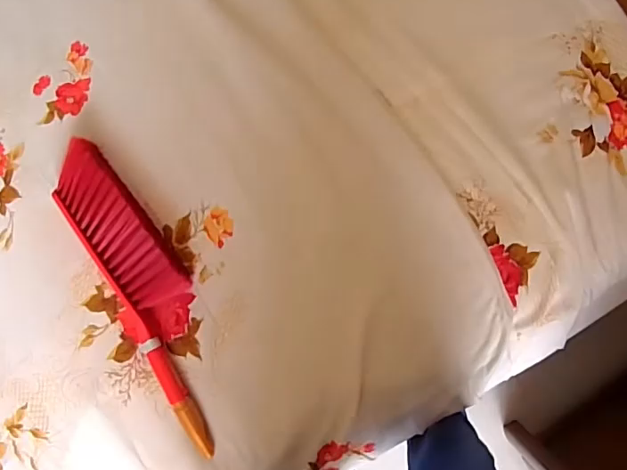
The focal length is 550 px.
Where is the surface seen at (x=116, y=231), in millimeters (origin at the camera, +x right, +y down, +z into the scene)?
(-257, -10, 682)

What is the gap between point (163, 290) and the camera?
679 millimetres

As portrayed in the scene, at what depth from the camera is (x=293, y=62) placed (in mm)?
720

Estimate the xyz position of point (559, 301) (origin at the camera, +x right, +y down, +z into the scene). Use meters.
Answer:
(0.340, 0.086, 0.700)

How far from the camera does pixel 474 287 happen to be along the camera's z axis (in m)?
0.687

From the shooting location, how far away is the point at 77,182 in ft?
2.271

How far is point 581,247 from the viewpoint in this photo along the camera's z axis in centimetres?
69.0

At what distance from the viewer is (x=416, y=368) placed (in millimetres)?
688

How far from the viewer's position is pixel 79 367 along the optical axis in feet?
2.335

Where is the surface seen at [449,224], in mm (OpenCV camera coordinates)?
(173, -16, 690)

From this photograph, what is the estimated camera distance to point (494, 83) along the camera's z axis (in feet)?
2.340

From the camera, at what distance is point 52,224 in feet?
2.403
